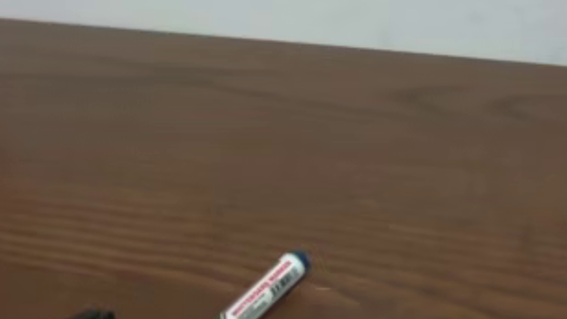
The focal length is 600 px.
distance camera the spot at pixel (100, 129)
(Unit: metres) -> It's about 0.503 m away.
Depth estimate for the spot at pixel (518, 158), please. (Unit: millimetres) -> Its depth is about 434 mm.
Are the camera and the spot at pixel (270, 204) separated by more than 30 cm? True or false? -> true
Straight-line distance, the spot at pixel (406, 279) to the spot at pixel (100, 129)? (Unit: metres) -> Straight line: 0.284 m.
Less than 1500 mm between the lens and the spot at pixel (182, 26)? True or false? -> true
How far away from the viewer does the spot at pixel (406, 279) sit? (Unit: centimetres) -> 34.0 cm, roughly.
